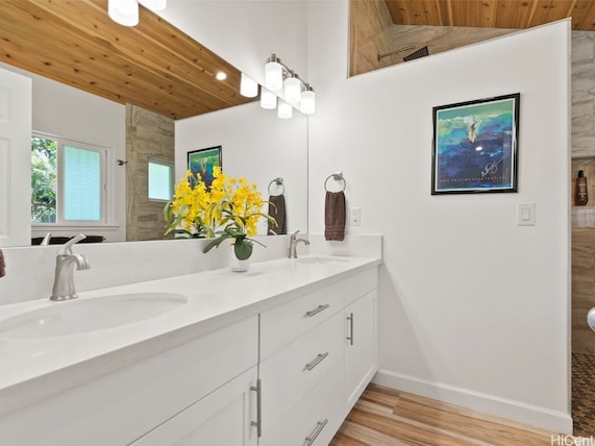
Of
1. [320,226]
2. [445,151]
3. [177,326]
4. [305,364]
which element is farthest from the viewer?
[320,226]

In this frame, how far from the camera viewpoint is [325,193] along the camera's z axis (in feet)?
7.36

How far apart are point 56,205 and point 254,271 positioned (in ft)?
2.70

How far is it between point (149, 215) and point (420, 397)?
1.82m

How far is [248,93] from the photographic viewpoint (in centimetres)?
190

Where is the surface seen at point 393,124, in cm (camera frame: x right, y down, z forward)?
(61, -63, 200)

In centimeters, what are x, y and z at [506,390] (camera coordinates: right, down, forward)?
(113, 90, 169)

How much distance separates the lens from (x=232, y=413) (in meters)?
0.84

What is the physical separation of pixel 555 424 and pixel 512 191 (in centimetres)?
119

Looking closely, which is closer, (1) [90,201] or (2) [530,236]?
(1) [90,201]

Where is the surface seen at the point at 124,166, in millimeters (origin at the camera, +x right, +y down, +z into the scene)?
(-653, -215, 1212)

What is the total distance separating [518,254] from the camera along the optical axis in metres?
1.67

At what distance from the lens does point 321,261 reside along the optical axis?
2.09 m

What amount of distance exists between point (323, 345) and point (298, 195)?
118 centimetres

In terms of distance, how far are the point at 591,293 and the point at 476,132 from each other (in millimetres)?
1771

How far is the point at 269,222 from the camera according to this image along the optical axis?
6.76ft

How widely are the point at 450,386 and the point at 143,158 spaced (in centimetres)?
201

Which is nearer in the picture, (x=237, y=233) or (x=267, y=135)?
(x=237, y=233)

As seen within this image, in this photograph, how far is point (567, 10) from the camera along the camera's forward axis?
7.18 ft

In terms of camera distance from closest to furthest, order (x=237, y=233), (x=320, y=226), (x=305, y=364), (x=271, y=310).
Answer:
(x=271, y=310) → (x=305, y=364) → (x=237, y=233) → (x=320, y=226)

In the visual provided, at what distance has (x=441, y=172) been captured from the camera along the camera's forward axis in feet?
6.08

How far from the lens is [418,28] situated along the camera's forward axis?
2999mm

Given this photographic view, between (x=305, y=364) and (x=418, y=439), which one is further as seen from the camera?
(x=418, y=439)
